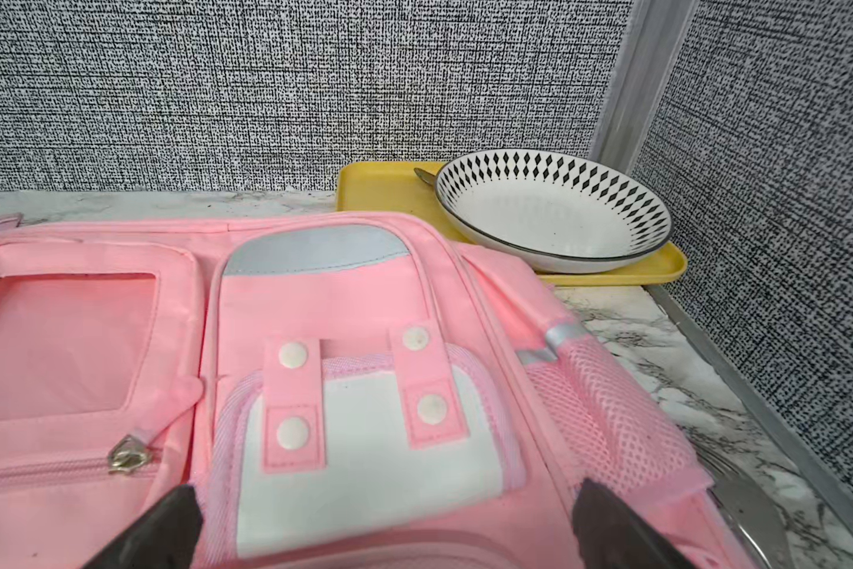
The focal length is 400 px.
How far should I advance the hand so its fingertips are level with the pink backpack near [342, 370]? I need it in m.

Around 0.077 m to go.

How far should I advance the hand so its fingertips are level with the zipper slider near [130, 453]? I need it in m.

Around 0.039 m to go.

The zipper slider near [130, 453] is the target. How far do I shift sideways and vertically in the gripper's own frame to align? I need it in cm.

To center the zipper slider near [130, 453] on the tool axis, the gripper moves 9.5 cm to the left and 2.5 cm down.

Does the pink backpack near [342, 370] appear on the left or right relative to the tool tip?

I'm going with left.

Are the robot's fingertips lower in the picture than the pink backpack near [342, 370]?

Yes.

